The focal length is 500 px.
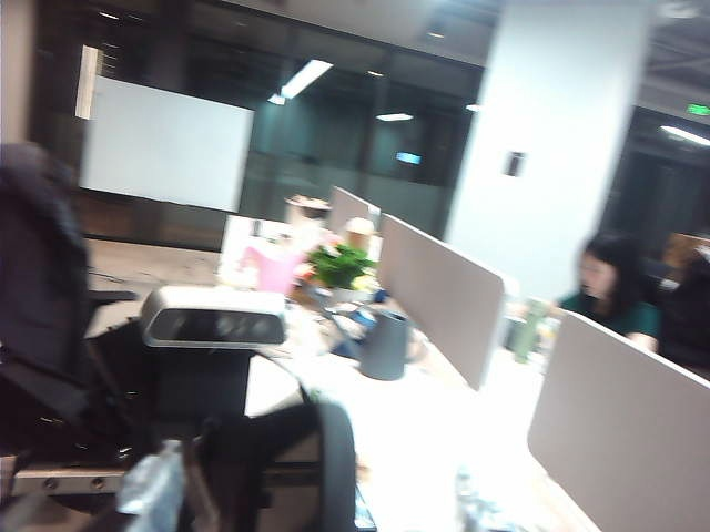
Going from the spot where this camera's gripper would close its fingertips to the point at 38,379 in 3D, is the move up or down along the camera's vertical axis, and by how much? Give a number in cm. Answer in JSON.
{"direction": "down", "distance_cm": 4.7}

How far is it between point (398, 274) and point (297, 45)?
3312 mm

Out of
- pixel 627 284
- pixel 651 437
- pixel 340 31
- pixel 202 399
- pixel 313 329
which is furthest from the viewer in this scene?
pixel 340 31

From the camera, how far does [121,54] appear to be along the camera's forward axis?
4235 millimetres

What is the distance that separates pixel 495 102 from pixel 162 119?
2.405 meters

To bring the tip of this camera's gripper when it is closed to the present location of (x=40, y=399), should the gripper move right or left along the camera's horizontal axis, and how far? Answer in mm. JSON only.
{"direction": "left", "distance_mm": 210}

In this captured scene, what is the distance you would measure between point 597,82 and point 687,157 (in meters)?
1.481

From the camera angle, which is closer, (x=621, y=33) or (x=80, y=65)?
(x=621, y=33)

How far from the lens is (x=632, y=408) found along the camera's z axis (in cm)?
81.2

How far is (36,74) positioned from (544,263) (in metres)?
4.282

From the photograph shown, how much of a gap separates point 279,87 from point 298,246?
293.2cm

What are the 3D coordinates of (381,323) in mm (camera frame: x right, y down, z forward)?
(54, 161, 1385)

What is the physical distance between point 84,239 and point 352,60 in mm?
3797

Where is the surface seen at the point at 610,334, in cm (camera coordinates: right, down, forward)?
(43.3, 12.1, 88.1)

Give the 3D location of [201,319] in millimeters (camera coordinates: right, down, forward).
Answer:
(-84, 29, 264)

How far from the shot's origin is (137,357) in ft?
1.017

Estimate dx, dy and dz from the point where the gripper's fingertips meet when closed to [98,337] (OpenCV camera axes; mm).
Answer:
(-153, 8, 216)

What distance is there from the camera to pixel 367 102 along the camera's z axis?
4.791m

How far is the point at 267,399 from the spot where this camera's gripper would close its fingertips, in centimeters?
109.6

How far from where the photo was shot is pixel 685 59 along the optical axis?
395.9 cm

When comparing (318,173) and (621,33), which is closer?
(621,33)

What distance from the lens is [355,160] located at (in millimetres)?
4917

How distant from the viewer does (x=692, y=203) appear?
4.374 meters

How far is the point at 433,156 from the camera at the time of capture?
5025 millimetres

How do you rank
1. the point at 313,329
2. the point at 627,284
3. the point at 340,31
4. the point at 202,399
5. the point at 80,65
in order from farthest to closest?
the point at 340,31, the point at 80,65, the point at 627,284, the point at 313,329, the point at 202,399

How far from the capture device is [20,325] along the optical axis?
134.4 cm

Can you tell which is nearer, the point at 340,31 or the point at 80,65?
the point at 80,65
